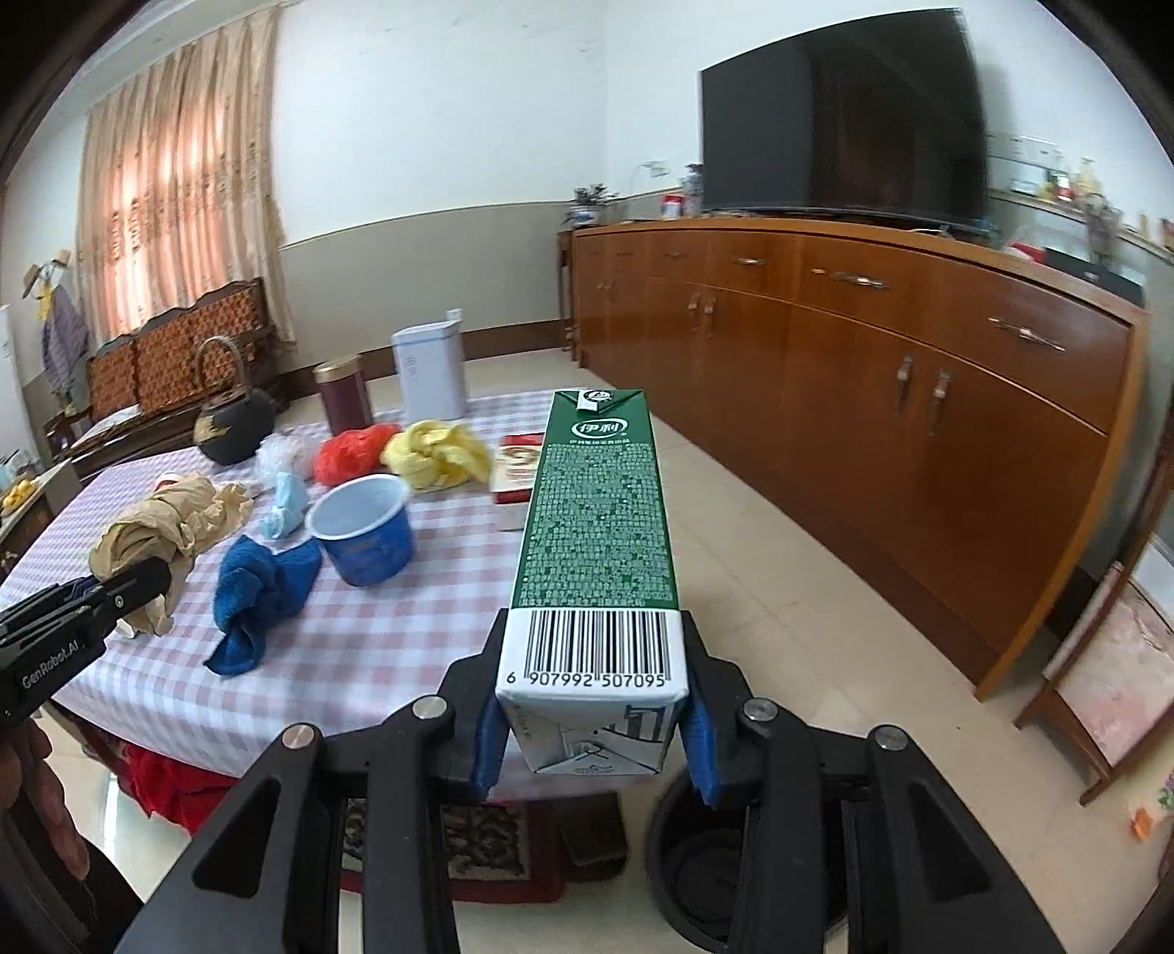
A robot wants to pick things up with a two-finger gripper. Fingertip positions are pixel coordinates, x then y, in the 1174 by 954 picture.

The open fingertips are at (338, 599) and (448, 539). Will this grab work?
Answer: No

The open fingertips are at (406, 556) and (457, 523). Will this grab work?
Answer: No

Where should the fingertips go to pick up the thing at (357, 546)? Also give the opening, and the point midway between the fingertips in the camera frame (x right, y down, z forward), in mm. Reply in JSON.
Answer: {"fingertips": [[315, 558], [411, 507]], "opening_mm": 90, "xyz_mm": [-176, 21, 317]}

